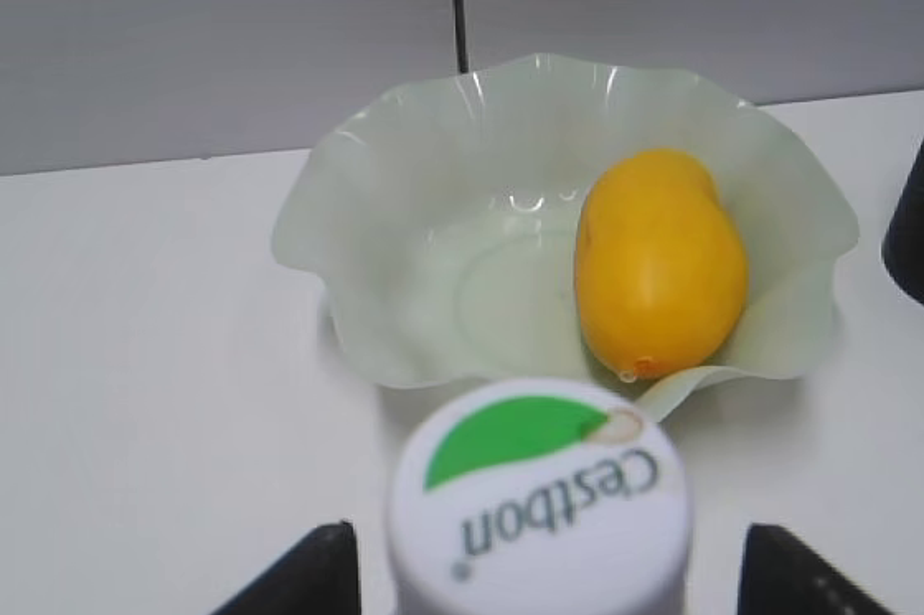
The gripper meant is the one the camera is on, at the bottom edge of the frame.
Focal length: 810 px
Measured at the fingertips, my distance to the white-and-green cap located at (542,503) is 4.0 cm.
